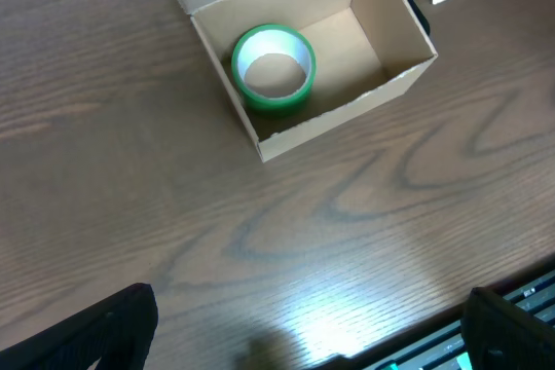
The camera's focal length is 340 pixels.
> left shift needed to align gripper with the box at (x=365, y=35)? Return a boolean.
false
> left shift needed to align gripper with the green roll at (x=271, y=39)? Return a boolean.
true
> What advance is still needed to bring the fingertips level with the box? Roughly is fine. Say it as you would aloud.
fifteen inches
> Along the gripper's pointing direction, would the green roll lie beyond a 5 inches advance? Return a boolean.
true
> Determine, in the wrist camera frame, whether the TCP must shift up or down to point straight at the green roll.
up
> wrist camera vertical offset from the tool axis to the box
Roughly is fine. Say it as you would aloud.
up: two inches
